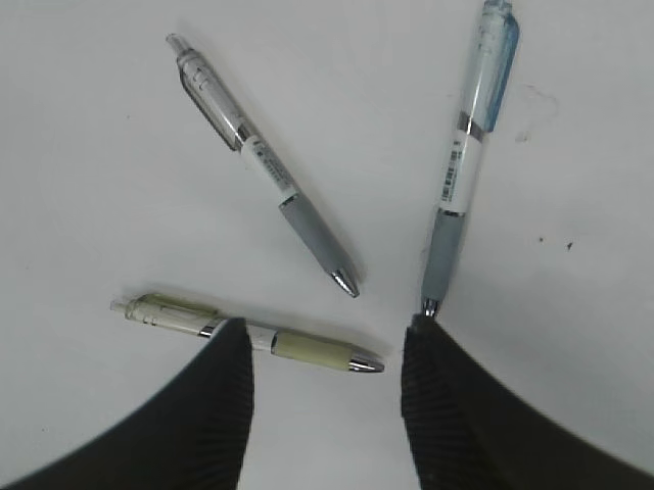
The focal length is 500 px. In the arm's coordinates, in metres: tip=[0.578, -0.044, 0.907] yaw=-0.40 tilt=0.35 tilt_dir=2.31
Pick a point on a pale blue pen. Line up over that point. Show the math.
Pale blue pen: at (496, 43)
Where the gripper would land: (398, 212)
Offset right in the image ≈ 0.035 m
Offset up in the image ≈ 0.071 m
Image right, in the arm's axes = (cos(yaw), sin(yaw)) = (cos(-0.40), sin(-0.40)) = (0.921, -0.389)
Image up, in the arm's axes = (-sin(yaw), cos(yaw)) = (0.389, 0.921)
Move = offset right · image right + offset up · image up = 0.035 · (0.921, -0.389) + 0.071 · (0.389, 0.921) = (0.060, 0.052) m
New position = tip + move = (0.578, -0.044) + (0.060, 0.052) = (0.638, 0.008) m
Distance to move = √(0.060² + 0.052²) = 0.079 m
Lined up to begin with (within 0.02 m)? 0.079 ≥ 0.02, so no
